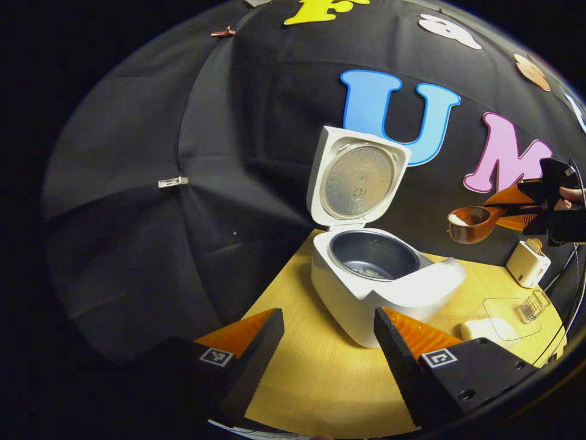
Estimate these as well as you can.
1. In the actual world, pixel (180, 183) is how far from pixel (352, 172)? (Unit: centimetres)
50.6 cm
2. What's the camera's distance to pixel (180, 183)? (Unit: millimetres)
538 mm
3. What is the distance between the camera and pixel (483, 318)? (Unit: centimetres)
27.2 cm
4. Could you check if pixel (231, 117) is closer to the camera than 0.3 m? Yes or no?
No
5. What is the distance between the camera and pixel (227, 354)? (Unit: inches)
2.8 in
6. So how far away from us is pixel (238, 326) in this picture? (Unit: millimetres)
112 mm
